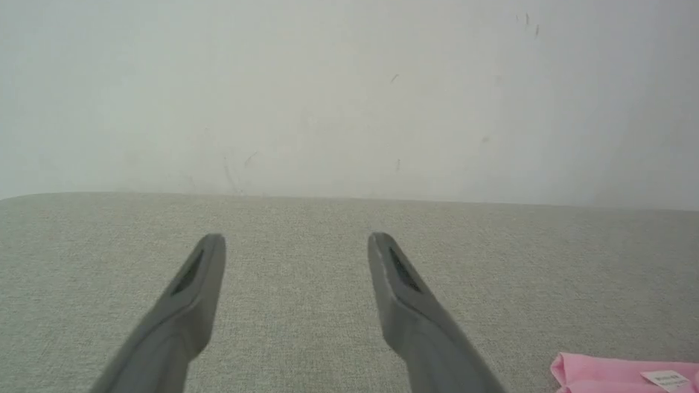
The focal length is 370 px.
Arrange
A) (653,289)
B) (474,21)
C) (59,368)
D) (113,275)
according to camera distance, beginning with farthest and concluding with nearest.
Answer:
(474,21)
(653,289)
(113,275)
(59,368)

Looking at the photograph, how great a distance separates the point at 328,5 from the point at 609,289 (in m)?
0.42

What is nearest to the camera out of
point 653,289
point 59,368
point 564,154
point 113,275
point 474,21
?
point 59,368

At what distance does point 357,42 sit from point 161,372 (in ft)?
1.58

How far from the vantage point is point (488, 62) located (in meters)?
0.52

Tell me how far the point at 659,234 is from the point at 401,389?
38.6cm

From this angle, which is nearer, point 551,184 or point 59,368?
point 59,368

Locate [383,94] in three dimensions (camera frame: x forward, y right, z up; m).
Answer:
(0.524, 0.046, 0.142)

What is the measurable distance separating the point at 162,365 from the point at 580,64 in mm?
624

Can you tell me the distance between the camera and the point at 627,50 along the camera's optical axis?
0.53 metres

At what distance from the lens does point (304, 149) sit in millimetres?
553

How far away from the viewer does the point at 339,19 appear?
465mm

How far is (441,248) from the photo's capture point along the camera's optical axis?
351 mm

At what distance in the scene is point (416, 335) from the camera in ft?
0.25

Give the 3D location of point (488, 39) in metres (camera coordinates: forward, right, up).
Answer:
(0.501, 0.181, 0.207)

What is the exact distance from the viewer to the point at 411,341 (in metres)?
0.08

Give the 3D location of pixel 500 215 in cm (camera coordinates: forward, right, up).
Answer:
(43.4, 16.7, -2.2)

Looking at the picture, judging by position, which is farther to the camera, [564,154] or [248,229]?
[564,154]

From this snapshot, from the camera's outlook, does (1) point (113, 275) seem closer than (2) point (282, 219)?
Yes

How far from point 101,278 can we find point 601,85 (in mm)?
661

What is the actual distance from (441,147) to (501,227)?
0.669 feet

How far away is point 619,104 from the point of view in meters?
0.57

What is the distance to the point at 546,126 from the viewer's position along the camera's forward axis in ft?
1.90
